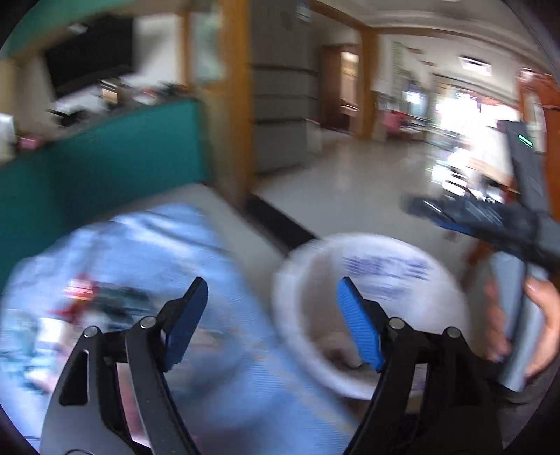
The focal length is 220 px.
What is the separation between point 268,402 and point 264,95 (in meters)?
1.846

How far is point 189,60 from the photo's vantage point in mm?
1391

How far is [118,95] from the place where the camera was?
1.165 m

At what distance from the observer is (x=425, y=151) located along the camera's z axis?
343.4 cm

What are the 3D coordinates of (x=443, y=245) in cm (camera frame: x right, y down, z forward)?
(114.8, 13.3, 109.1)

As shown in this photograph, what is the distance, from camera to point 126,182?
137.6 centimetres

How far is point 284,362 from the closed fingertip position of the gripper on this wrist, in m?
0.110

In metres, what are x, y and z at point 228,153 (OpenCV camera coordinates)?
(-0.266, -0.449, 1.271)

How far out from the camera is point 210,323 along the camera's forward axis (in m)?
0.217

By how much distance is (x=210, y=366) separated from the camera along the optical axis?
0.172 m

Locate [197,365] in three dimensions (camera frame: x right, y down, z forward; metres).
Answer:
(-0.073, 0.139, 0.171)

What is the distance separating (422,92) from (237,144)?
18.641 ft

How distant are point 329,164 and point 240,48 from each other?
5.255 feet

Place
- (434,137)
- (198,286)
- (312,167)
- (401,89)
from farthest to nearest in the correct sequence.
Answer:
1. (434,137)
2. (401,89)
3. (312,167)
4. (198,286)

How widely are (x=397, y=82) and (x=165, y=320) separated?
5381mm

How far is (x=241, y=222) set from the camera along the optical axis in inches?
51.38

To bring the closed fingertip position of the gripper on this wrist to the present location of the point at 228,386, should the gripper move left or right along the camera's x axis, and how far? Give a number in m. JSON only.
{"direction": "left", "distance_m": 0.039}

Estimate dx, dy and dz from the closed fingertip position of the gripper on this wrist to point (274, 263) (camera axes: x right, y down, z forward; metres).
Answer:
(0.017, 0.145, 0.886)

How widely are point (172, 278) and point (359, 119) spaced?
4331 mm

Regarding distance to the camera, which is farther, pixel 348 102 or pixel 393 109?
pixel 348 102

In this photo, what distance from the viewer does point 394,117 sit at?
3.057m

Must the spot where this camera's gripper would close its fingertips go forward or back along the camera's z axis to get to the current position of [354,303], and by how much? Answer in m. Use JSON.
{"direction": "back", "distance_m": 0.038}

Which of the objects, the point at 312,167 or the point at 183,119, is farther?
the point at 312,167

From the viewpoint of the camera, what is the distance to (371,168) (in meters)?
2.217

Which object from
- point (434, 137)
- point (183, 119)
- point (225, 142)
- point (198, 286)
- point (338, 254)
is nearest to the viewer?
point (198, 286)

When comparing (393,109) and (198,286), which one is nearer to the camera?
(198,286)

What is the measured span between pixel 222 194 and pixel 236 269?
1.373 metres
